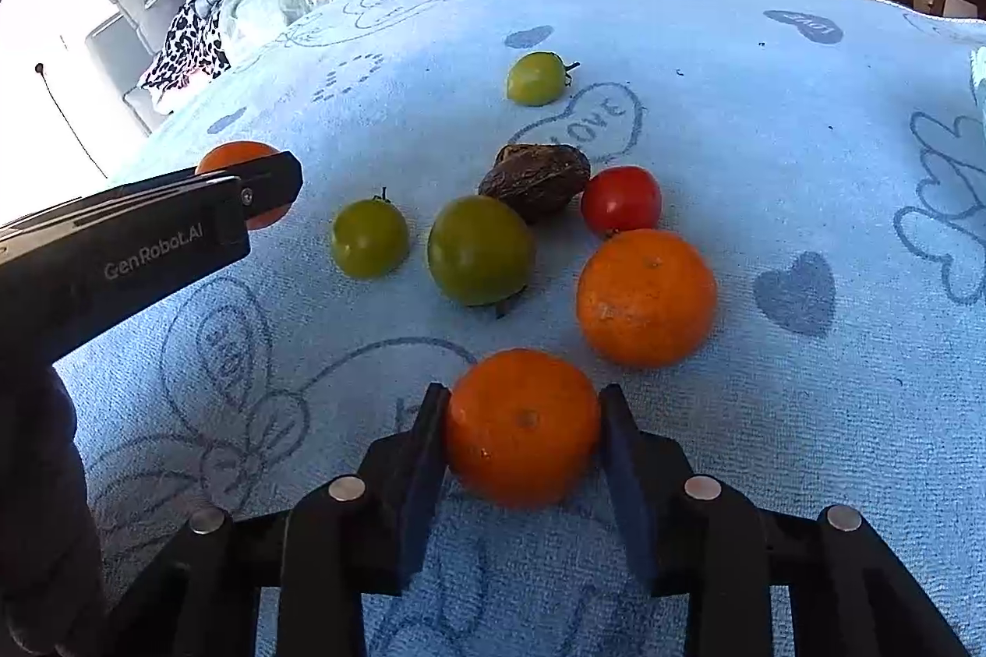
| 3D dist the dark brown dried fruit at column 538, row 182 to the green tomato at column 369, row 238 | 6.2 cm |
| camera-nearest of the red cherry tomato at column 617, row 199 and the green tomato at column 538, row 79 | the red cherry tomato |
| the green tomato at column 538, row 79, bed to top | 2.1 cm |
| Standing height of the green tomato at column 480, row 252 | 3.0 cm |
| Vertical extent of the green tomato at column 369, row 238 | 2.2 cm |
